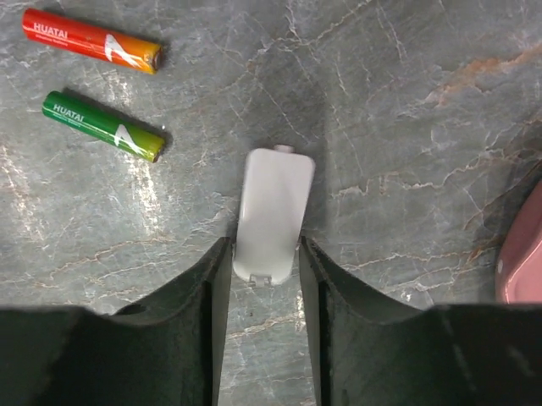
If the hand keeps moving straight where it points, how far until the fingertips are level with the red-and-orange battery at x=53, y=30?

32 millimeters

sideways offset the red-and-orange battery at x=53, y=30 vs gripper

left by 68 millimeters

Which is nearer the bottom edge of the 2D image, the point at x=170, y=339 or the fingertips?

the point at x=170, y=339

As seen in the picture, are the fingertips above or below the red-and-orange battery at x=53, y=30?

below

